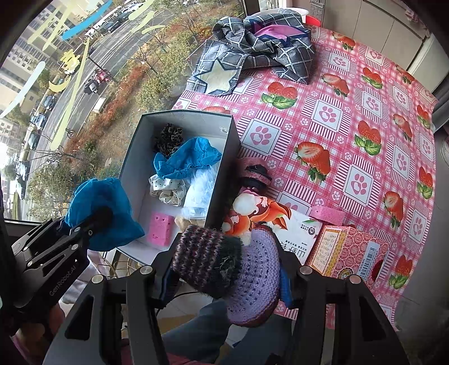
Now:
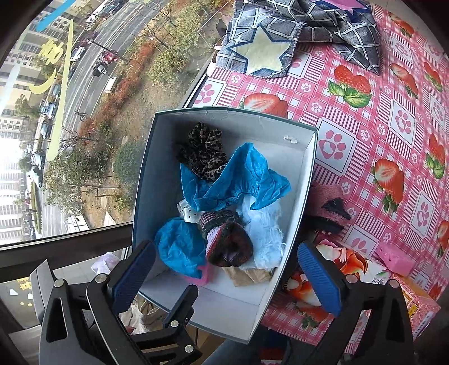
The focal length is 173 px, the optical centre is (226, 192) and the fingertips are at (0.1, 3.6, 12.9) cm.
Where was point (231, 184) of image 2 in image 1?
[184, 160]
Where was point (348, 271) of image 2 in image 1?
[272, 215]
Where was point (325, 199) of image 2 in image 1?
[247, 164]
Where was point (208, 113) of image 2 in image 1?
[173, 115]
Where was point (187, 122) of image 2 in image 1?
[161, 123]
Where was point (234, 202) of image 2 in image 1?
[185, 172]
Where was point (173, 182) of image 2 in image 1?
[149, 169]
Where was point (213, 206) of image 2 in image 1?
[170, 172]
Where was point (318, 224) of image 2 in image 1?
[244, 182]
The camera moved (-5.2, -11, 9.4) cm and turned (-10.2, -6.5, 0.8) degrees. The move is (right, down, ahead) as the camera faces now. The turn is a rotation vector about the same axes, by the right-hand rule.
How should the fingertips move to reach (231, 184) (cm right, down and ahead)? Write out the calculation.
Match in image 1: (184, 160)
Lens distortion: small
Corrected for the turn = (184, 160) rotated by (10.2, 6.5, -0.8) degrees = (202, 128)
Parallax in y = 128 - 184 = -56 px
Pixels from centre = 128 - 192 = -64 px
Depth = (focal length * move down - pixels from centre * move ahead) / parallax = (173 * (-11) - (-64) * 9.4) / (-56) = (-1903 - (-601.6)) / (-56) = -1301.4 / (-56) = 23.2 cm
Right of the camera = (x - centre x) * depth / focal length = (231 - 226) * 23.2 / 173 = 0.7 cm
Down from the camera = (y - centre y) * depth / focal length = (184 - 192) * 23.2 / 173 = -1.1 cm
Offset = (right, down, depth) - fingertips = (0.7, -1.1, 23.2) - (0.1, 3.6, 12.9) = (0.6, -4.7, 10.3) cm
Would closing now pinch that exact spot? no
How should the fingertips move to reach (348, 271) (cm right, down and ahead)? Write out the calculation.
Match in image 1: (272, 215)
Lens distortion: too large to triangulate
Depth: about 16.1 cm
Right of the camera: about 15.5 cm
Down from the camera: about 10.1 cm
Offset = (right, down, depth) - fingertips = (15.5, 10.1, 16.1) - (0.1, 3.6, 12.9) = (15.4, 6.5, 3.2) cm
Would closing now pinch that exact spot? no
